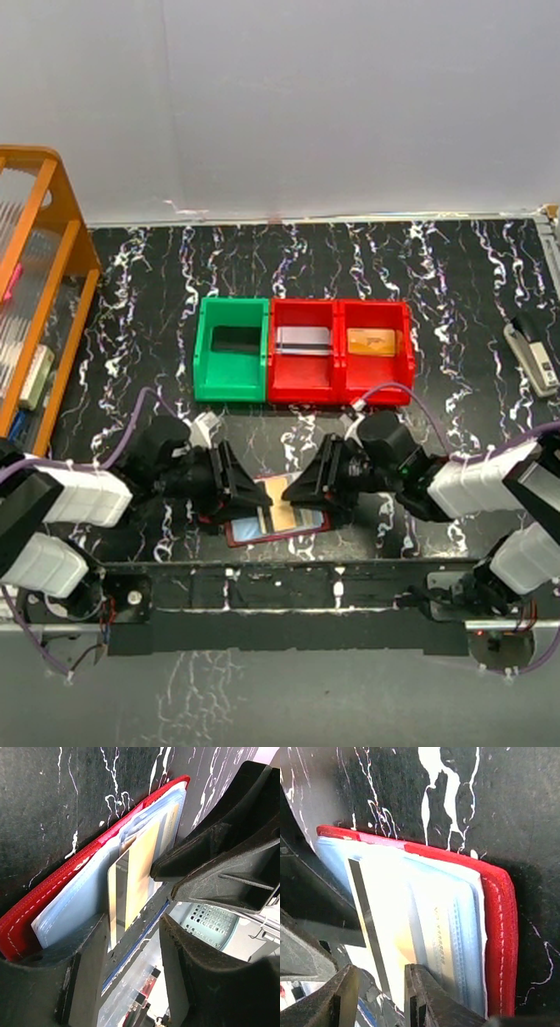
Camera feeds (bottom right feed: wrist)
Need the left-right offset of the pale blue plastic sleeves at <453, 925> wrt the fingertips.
0.026 m right
